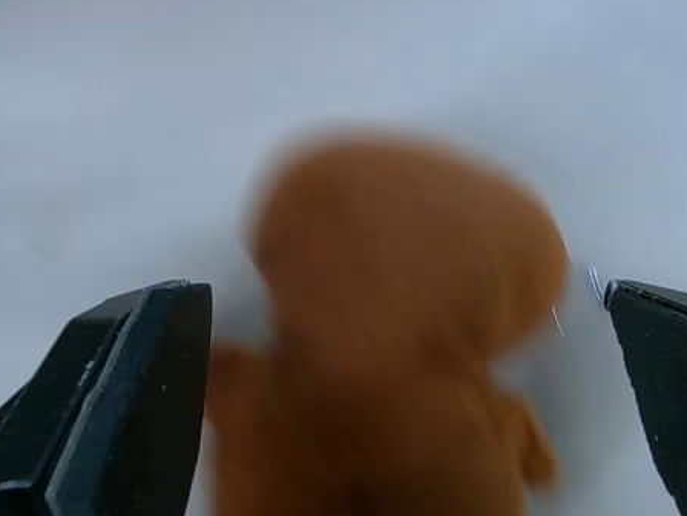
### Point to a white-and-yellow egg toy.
Not in view

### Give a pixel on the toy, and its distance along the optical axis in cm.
<396, 269>, 11.1 centimeters

